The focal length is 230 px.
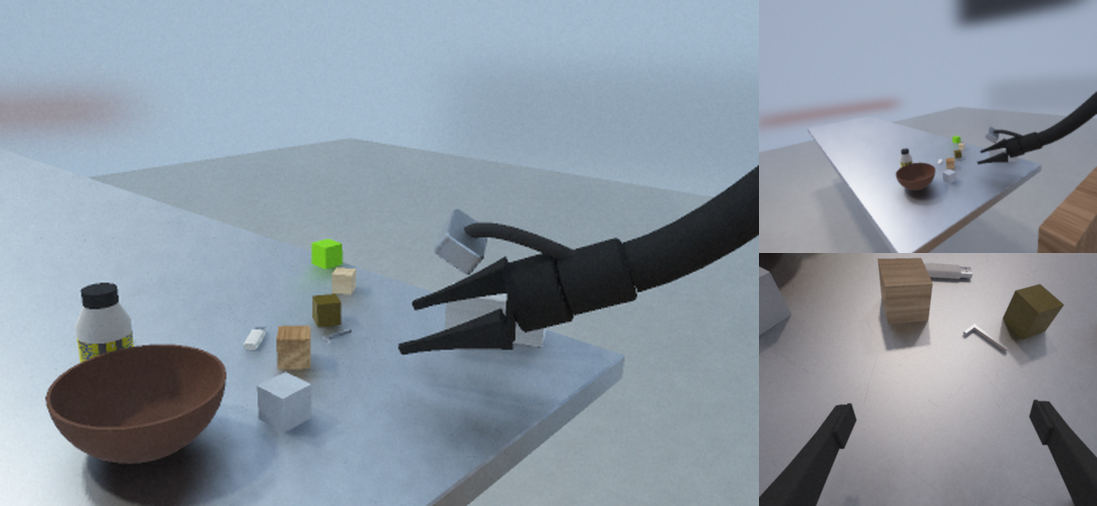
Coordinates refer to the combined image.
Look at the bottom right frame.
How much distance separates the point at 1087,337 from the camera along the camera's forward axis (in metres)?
0.19

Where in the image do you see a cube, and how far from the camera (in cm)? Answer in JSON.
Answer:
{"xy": [904, 289], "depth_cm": 15.7}

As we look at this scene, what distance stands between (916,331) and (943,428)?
0.265 ft

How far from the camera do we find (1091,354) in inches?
7.16

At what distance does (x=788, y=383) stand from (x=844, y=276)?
0.373 feet

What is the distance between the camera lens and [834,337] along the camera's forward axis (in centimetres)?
16.6

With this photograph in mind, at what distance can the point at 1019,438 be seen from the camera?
0.442ft

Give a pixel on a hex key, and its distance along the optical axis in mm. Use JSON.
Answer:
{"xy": [985, 336], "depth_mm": 177}

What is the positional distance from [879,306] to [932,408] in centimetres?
9.9

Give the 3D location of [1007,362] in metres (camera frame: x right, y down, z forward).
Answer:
(0.060, -0.013, 0.168)

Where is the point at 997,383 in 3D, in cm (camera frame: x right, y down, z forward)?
(5.0, 0.3, 15.6)

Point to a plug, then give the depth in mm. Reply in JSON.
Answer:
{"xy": [948, 270], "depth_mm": 215}

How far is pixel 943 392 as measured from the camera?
149mm

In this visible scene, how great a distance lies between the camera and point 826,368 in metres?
0.15

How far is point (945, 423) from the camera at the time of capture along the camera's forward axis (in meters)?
0.14

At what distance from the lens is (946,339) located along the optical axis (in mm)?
176

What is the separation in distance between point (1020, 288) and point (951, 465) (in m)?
0.19
